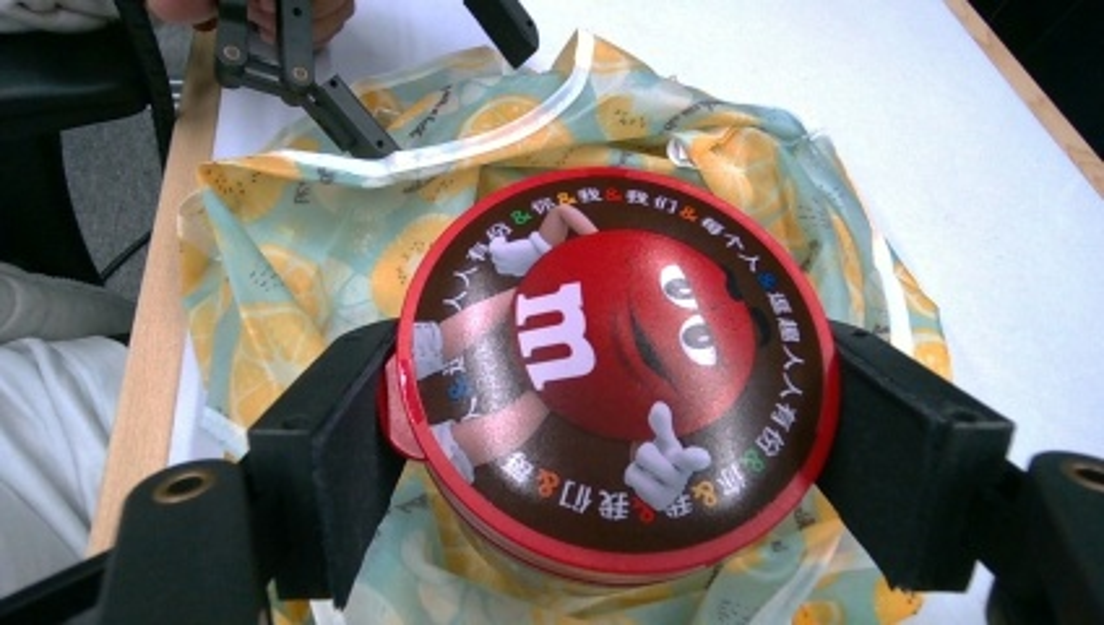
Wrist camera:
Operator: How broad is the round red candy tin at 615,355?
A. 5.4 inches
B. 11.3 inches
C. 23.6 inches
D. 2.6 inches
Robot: D.
